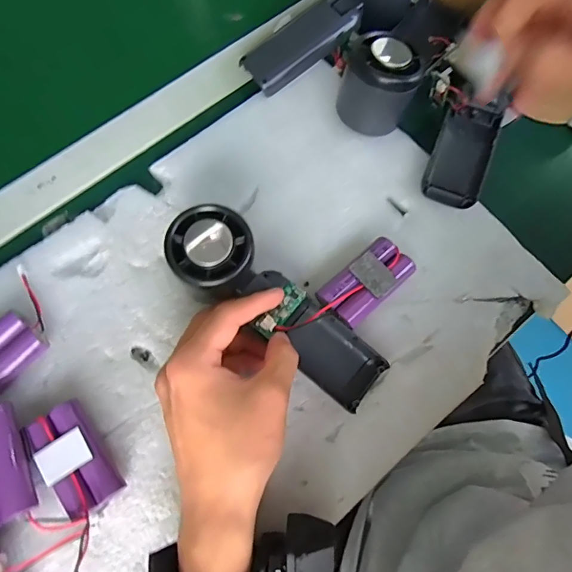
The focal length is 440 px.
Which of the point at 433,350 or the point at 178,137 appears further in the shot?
the point at 178,137

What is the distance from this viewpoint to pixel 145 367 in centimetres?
30.6

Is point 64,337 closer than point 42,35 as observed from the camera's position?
Yes

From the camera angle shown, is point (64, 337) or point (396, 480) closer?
point (64, 337)

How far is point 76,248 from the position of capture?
32.4 centimetres

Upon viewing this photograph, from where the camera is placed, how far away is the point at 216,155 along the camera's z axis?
1.139ft

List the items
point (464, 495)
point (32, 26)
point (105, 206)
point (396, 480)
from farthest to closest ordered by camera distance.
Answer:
1. point (32, 26)
2. point (396, 480)
3. point (464, 495)
4. point (105, 206)

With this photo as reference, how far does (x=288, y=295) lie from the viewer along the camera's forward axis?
292 mm

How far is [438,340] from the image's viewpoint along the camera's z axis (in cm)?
30.7

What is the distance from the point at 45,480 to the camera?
10.29 inches

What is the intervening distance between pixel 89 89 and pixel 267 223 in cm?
44.1

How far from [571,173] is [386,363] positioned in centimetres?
24.0

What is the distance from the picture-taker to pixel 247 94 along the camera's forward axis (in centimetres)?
36.4

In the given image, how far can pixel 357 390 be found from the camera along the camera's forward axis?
290mm

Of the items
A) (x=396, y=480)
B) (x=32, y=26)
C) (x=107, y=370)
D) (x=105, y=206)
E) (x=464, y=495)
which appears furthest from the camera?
(x=32, y=26)

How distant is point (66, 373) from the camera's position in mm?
297

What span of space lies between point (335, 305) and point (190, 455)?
0.13 meters

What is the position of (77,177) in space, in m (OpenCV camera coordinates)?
(-0.167, -0.087, 0.352)

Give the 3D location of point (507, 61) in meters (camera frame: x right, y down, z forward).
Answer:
(0.122, -0.123, 0.241)

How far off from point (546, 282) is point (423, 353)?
11.3 centimetres

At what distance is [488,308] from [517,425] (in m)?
0.21

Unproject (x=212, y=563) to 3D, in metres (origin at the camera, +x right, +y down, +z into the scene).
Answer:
(-0.036, 0.136, 0.215)

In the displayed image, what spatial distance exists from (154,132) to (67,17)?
35.6 centimetres
